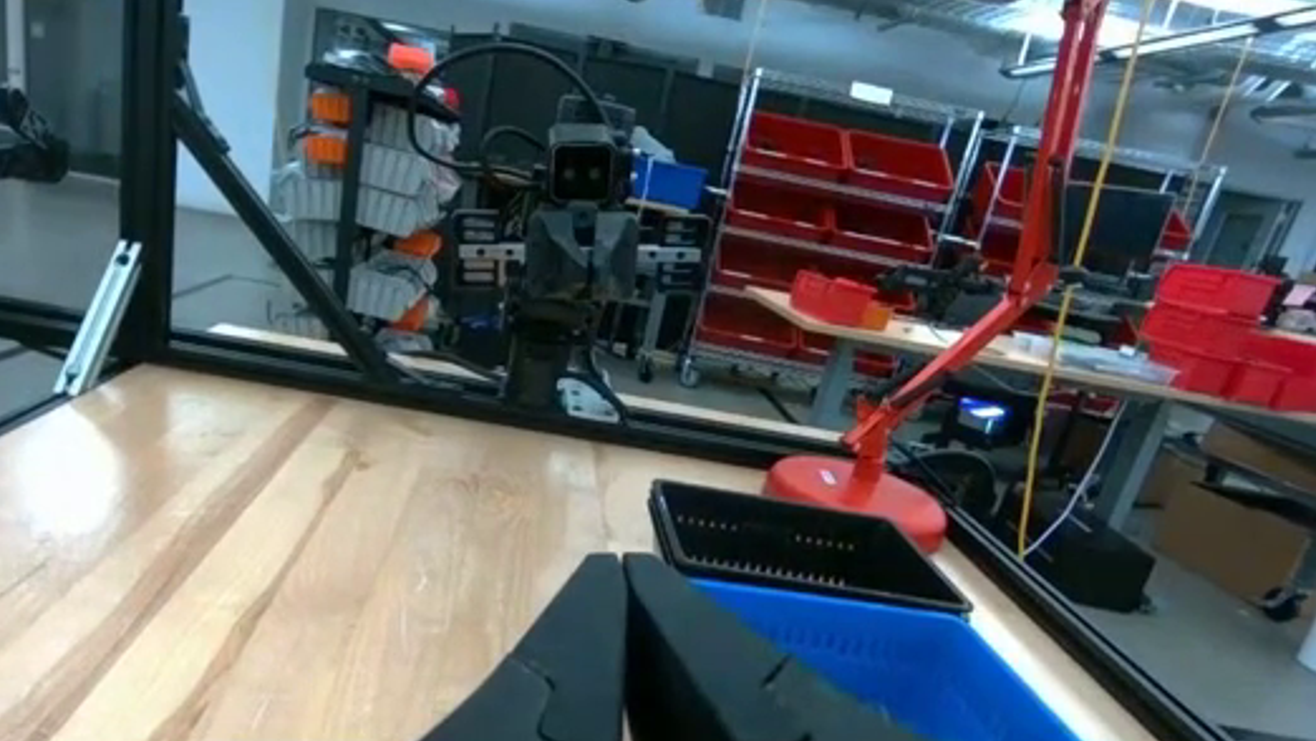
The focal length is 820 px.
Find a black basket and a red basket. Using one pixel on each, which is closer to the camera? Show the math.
Black basket: at (750, 540), depth ≈ 50.1 cm
Red basket: at (896, 165), depth ≈ 356.0 cm
Depths: 50.1 < 356.0
Answer: black basket
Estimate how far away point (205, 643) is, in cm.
37.8
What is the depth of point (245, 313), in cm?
329.3
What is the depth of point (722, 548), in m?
0.499
